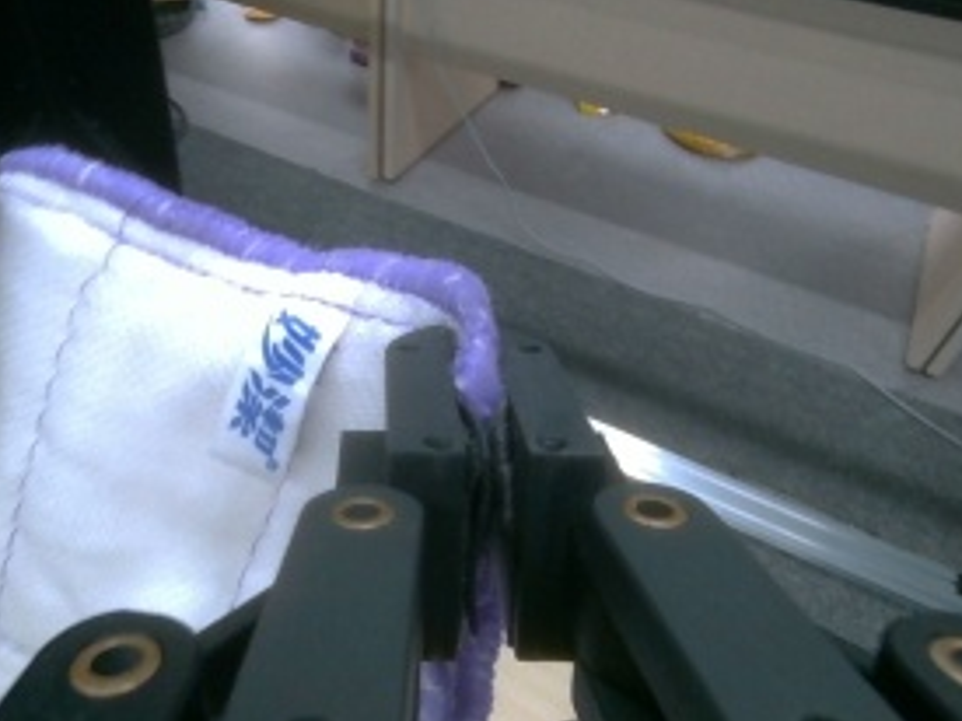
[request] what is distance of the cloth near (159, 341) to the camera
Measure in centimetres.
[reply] 12.9 cm.
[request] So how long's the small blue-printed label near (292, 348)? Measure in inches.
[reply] 1.0 in.
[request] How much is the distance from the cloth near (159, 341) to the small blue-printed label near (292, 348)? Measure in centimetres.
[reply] 3.8 cm.
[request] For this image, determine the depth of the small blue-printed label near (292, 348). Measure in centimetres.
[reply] 10.2 cm.
